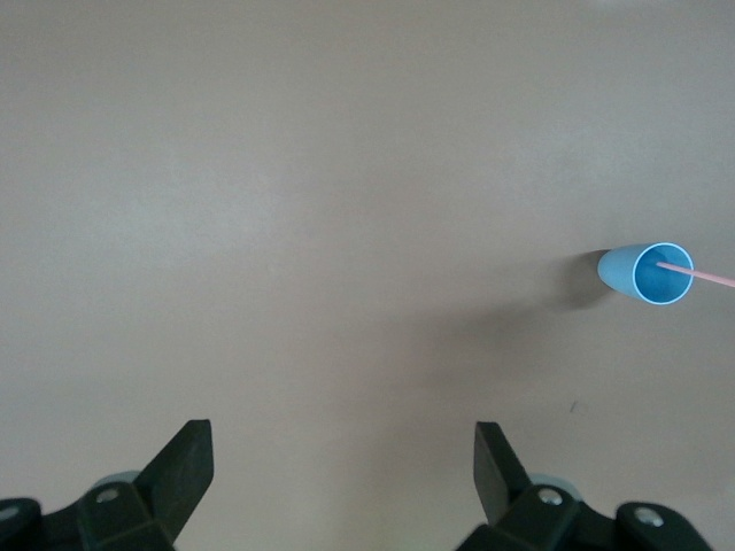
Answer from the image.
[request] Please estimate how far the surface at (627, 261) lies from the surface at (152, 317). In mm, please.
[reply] Estimated: 653 mm.
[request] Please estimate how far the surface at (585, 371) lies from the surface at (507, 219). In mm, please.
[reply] Estimated: 259 mm.
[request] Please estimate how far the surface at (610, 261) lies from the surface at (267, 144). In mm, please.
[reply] Estimated: 504 mm.
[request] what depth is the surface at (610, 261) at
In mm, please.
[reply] I'd say 617 mm.
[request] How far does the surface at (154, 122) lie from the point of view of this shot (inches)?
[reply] Close to 23.7 in.
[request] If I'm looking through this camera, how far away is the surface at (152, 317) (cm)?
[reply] Somewhere near 63.1 cm.
